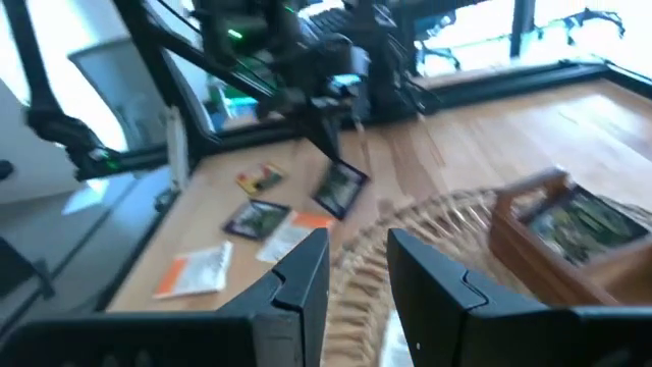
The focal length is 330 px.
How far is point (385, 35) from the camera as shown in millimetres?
505

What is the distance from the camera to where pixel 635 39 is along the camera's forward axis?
2.62 meters

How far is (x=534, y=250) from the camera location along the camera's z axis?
252mm

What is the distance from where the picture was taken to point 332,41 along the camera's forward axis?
40.1cm

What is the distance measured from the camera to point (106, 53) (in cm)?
146.9

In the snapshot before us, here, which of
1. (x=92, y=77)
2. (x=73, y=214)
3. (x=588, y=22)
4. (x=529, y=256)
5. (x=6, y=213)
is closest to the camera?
(x=529, y=256)

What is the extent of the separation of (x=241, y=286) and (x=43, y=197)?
3250 millimetres

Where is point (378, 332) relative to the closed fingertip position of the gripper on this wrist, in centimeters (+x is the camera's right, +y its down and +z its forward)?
(2.6, 10.3, 16.0)

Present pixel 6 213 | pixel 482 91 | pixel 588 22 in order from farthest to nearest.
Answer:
pixel 588 22 > pixel 6 213 > pixel 482 91

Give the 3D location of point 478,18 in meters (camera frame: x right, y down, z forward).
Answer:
(1.231, -1.401, 2.793)

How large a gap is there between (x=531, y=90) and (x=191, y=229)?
584 mm

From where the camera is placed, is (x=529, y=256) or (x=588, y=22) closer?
(x=529, y=256)

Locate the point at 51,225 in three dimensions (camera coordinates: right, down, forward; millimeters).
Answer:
(-1965, 290, 2290)

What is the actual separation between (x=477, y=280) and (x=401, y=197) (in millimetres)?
348

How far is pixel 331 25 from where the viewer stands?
0.51m

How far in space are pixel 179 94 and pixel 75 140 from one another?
0.24 m

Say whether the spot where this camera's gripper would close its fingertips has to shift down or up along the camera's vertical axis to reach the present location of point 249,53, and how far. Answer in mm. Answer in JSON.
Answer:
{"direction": "up", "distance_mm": 167}

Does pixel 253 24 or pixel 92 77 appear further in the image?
pixel 92 77

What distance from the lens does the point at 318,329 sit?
0.08 m

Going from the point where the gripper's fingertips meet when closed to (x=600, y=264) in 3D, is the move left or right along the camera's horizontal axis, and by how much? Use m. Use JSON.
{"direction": "right", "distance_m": 0.175}

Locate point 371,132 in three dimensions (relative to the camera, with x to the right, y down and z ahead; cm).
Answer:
(6.6, -9.0, 57.6)

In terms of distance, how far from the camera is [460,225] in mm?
347

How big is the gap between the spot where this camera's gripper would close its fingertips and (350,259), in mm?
240

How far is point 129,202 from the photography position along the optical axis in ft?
7.68

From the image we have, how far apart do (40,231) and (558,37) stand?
445.9 cm

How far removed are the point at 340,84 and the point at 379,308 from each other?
29.0 cm

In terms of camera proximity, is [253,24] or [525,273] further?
[253,24]
